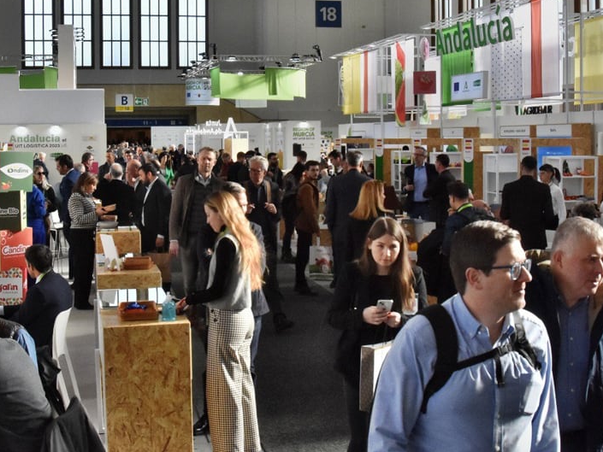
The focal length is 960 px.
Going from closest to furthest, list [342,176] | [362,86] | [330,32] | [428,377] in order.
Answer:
[428,377] < [342,176] < [362,86] < [330,32]

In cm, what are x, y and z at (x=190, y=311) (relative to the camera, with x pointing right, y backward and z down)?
(-70, -604, 54)

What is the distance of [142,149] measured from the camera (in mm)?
25286

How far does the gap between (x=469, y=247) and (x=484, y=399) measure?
1.20 ft

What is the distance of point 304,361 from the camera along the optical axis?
25.3 feet

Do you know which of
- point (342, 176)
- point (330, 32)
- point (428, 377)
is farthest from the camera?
point (330, 32)

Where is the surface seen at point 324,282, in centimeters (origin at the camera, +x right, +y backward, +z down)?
(28, -1179, 69)

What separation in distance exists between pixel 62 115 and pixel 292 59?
7.77m

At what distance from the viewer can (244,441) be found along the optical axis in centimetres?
529

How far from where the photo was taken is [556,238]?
117 inches

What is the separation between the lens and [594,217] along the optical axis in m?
7.48

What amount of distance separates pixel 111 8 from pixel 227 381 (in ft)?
101

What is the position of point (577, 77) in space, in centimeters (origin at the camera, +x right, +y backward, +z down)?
(402, -1403, -217)

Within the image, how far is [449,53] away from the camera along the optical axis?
56.0 ft

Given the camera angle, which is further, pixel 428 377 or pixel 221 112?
pixel 221 112

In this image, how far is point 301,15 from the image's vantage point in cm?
3240

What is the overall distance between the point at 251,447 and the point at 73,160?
15.0 meters

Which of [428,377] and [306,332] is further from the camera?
[306,332]

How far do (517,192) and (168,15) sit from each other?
27.8m

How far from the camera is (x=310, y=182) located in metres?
11.3

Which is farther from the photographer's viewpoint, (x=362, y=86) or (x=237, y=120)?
(x=237, y=120)

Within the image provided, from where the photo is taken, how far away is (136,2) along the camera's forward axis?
33885mm

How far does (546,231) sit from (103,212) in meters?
4.69
